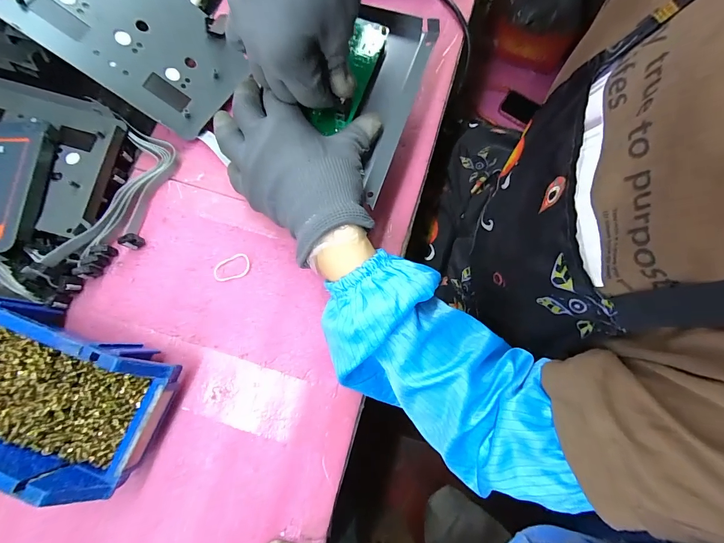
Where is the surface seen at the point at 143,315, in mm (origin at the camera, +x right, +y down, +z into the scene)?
(-199, 40, 311)

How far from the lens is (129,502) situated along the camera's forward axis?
0.277 meters

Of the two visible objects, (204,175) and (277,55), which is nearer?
(277,55)

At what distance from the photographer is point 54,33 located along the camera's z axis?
11.54 inches

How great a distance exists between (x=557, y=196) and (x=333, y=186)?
15.1cm

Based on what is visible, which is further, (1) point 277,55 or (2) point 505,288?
(2) point 505,288

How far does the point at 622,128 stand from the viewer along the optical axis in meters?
0.190

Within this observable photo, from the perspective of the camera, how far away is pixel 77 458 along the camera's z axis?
9.90 inches

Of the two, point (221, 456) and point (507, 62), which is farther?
point (507, 62)

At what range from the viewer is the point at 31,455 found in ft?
0.804

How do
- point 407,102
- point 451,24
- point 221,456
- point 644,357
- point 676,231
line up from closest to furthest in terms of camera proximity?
point 676,231
point 644,357
point 221,456
point 407,102
point 451,24

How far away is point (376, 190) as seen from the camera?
0.293m

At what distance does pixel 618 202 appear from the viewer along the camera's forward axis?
0.189 meters

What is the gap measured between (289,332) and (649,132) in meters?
0.287

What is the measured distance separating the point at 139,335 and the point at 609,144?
0.382 m

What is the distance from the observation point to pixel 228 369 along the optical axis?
1.001 ft

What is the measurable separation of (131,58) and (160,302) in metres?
0.233

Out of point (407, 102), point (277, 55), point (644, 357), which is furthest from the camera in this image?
point (407, 102)

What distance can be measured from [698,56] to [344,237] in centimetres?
19.7

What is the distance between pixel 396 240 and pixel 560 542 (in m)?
0.285

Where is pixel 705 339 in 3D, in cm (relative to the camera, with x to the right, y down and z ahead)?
(16.1, 3.2, 16.0)

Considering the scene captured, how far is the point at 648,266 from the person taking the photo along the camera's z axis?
174 millimetres

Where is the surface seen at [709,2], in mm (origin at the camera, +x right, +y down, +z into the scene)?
(164, -127, 161)
